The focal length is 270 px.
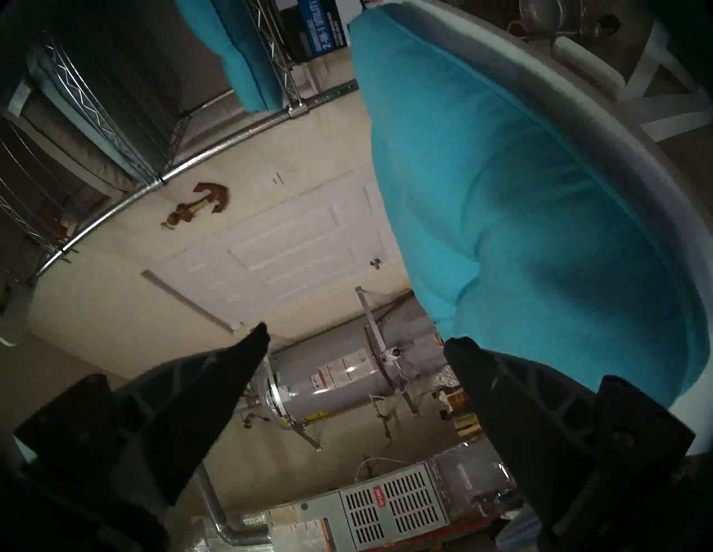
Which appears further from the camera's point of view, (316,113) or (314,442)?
(314,442)

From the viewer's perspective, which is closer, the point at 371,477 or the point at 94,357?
the point at 371,477

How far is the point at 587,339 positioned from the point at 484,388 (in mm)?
80

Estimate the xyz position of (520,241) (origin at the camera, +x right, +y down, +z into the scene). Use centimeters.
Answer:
(9.5, -1.9, 14.8)

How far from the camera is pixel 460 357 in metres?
0.100

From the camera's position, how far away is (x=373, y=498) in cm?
131.1

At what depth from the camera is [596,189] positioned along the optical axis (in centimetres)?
11.6

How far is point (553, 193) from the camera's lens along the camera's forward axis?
13.1 cm

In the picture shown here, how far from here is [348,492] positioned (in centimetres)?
135.9

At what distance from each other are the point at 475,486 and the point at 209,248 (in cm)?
195.3

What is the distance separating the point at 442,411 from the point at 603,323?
203.7 cm

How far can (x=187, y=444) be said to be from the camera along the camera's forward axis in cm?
6.1

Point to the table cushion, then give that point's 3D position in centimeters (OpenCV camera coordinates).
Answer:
(539, 193), at (10.1, -4.4, 13.7)

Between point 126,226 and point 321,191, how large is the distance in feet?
3.042

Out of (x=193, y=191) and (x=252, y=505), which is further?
(x=252, y=505)

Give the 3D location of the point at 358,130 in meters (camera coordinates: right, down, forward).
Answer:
(0.016, -0.606, 1.114)

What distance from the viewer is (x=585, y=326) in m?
0.119

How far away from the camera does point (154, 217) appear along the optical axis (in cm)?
111.8
